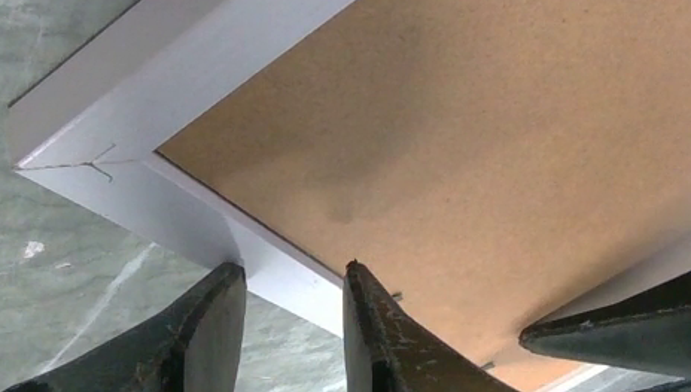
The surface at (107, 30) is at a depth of 10.6 centimetres.
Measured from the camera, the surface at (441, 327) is 24.3 centimetres away.
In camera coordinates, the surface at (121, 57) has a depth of 10.4 centimetres.
